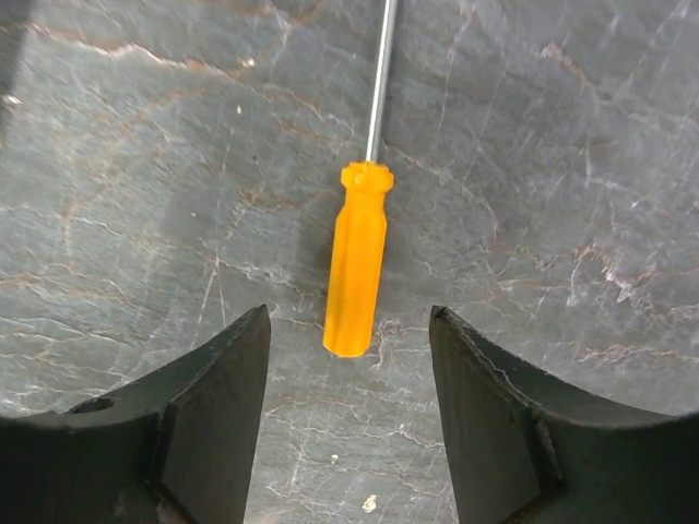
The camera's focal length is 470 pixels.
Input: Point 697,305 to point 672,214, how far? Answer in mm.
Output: 52 millimeters
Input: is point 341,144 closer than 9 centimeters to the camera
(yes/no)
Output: no
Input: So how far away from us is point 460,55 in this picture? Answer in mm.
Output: 156 millimeters
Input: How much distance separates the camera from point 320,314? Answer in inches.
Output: 7.1 inches
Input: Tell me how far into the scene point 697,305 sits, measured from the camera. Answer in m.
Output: 0.215 meters
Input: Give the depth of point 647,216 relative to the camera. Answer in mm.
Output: 192 millimeters
